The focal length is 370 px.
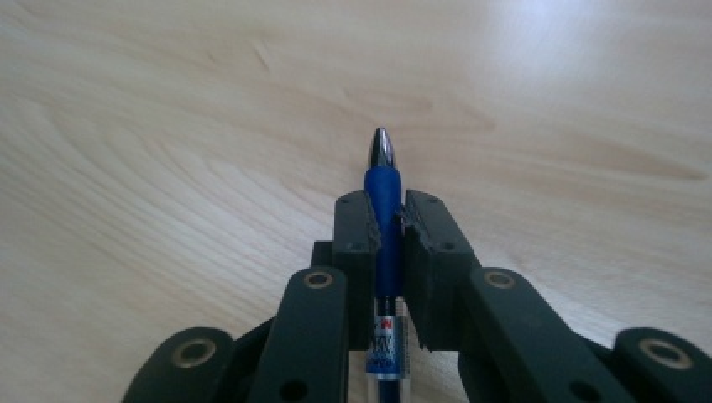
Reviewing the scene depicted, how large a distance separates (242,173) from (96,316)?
0.07 metres

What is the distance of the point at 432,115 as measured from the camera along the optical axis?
0.492 feet

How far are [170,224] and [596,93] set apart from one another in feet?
0.58

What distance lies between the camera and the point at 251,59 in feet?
0.56

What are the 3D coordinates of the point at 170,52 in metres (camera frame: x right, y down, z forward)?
(-0.090, -0.072, 0.177)

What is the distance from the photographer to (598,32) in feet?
0.54

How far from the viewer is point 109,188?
14.3 cm

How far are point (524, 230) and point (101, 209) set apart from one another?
157 millimetres

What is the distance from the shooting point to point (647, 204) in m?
0.13

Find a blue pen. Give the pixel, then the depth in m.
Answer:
(383,178), 0.106 m

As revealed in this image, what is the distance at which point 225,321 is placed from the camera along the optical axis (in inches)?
4.64

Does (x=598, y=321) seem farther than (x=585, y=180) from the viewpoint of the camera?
No

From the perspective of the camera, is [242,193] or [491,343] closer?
[491,343]

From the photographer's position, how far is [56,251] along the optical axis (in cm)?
13.3

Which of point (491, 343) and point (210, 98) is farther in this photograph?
point (210, 98)

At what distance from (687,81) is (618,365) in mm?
154

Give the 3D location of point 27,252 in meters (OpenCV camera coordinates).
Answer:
(-0.120, 0.019, 0.133)

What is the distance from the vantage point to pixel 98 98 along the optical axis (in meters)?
0.17
